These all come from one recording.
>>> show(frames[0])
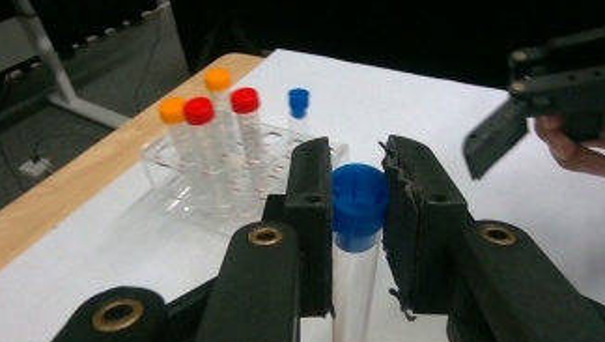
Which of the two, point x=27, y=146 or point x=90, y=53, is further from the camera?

Point x=90, y=53.

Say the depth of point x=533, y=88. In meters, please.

Approximately 0.20 metres.

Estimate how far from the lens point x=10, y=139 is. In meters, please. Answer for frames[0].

Approximately 1.61 metres.

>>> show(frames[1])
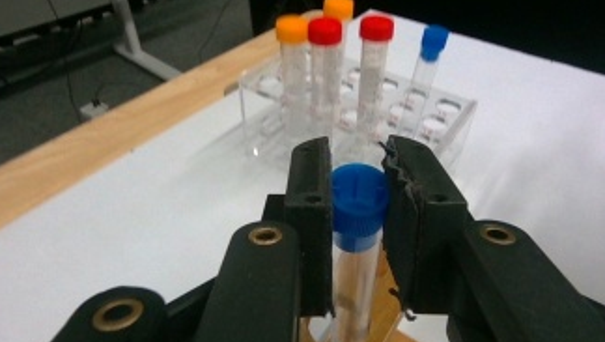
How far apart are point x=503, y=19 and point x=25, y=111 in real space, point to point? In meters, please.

Approximately 1.58 metres.

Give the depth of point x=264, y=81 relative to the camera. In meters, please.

Approximately 0.30 metres.

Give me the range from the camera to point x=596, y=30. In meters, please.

Approximately 0.73 metres.

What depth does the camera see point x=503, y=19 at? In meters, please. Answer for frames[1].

Approximately 0.88 metres.

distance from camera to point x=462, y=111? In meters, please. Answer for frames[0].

Approximately 0.48 metres.

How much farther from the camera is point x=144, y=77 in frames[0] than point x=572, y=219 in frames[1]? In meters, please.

1.63 metres.

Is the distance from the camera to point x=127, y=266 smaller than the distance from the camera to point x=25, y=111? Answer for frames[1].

Yes.

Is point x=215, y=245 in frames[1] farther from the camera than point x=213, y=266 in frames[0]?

No.

